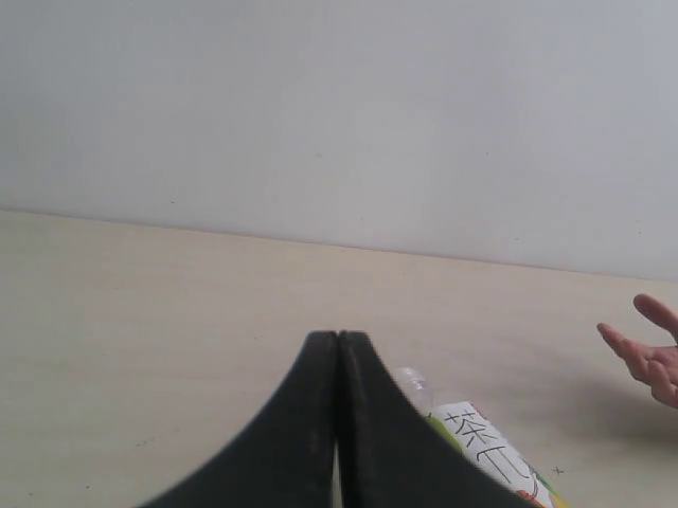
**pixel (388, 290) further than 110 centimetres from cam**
No.

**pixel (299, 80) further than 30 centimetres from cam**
Yes.

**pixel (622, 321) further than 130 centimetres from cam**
No.

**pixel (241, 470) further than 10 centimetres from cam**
No.

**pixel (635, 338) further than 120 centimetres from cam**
No.

